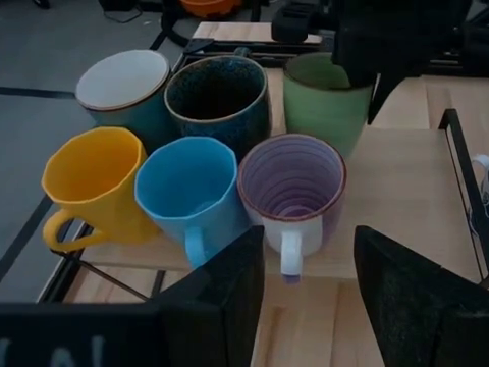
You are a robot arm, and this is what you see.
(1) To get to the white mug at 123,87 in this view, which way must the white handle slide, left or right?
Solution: Left.
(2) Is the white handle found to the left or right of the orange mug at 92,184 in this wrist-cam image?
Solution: Right.
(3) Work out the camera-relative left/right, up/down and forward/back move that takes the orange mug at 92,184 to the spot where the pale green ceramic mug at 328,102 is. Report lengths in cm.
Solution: 22.9 centimeters right; 7.2 centimeters up; 3.3 centimeters back.
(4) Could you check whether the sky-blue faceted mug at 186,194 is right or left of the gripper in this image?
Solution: Left.
